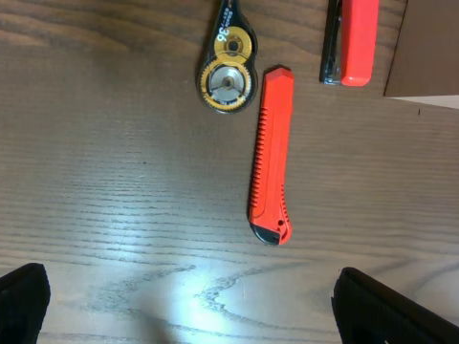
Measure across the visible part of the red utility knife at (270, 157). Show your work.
Physical size ≈ 14.4 cm
Edge pixels: (269, 243), (272, 71)
Apparent size = √((272 - 269)² + (243 - 71)²) = 172 px
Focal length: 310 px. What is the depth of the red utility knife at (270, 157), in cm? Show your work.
Depth = focal length · physical size / apparent size = 310 · 14.4 / 172 = 26.0 cm
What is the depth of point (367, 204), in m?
0.291
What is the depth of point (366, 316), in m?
0.078
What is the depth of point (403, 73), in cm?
25.6
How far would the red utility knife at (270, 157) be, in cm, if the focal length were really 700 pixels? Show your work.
Depth = focal length · physical size / apparent size = 700 · 14.4 / 172 = 58.6 cm
